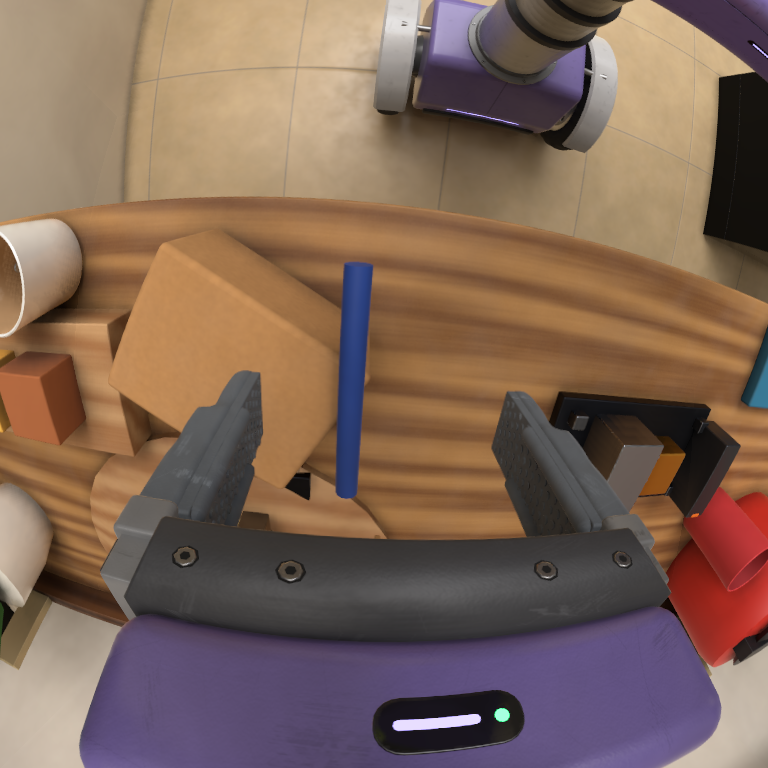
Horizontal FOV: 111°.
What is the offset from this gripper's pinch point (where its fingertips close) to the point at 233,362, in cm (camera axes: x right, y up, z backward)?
(-9.5, 2.5, -8.5)

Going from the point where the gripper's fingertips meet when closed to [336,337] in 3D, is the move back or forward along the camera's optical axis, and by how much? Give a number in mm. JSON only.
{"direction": "forward", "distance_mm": 111}

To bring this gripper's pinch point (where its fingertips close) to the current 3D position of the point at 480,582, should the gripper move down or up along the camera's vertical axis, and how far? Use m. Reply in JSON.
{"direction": "down", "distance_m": 0.021}

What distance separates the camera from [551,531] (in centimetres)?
10.4

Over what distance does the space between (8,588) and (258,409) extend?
0.58 metres

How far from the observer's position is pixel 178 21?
72.7cm

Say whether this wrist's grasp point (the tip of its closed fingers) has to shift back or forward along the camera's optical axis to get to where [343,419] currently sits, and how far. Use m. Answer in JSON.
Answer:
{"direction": "forward", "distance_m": 0.089}

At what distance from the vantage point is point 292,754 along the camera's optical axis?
0.03m

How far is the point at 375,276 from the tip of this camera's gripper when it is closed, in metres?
0.19

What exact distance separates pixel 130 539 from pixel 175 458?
0.03m

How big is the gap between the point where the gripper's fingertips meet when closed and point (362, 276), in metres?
0.09

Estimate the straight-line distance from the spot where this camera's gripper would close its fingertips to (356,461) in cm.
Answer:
11.6

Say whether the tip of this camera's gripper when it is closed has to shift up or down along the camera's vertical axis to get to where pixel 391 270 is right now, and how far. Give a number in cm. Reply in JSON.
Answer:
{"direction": "up", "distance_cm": 10.4}

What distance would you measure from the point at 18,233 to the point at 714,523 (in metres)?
0.89

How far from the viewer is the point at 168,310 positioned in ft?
0.72

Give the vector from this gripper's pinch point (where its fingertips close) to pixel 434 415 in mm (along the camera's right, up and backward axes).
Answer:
(49, -19, -225)

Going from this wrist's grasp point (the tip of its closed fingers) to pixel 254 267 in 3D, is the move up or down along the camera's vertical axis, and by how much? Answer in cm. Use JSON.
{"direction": "up", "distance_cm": 9.6}

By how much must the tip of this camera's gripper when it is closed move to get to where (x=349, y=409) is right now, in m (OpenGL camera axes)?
(-0.021, -0.004, -0.085)

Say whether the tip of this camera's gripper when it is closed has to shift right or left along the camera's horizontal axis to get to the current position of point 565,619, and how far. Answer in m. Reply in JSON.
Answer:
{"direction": "right", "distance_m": 0.029}

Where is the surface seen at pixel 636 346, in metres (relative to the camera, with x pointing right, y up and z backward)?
(0.263, 0.039, -0.353)
